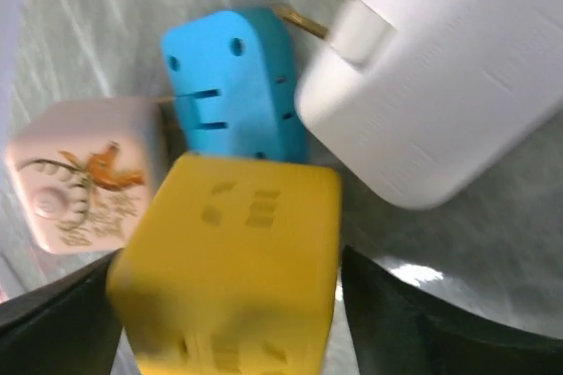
A stop to keep the cube located at (x=86, y=165) from being dragged toward the gripper should go on which side of the cube located at (x=86, y=165), left or right, in the camera's view?
right
If a cloth is pulled across the picture starting from the left edge, which gets covered first: the cube located at (x=86, y=165) or the plug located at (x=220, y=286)?
the cube
If two balls were rolled at equal speed straight from the camera, one to the cube located at (x=86, y=165) and one to the plug, which object would be hit later, the cube located at (x=86, y=165) or the plug?
the cube
Would the cube located at (x=86, y=165) need a longer hook than the plug to pull it in to the camera?
yes
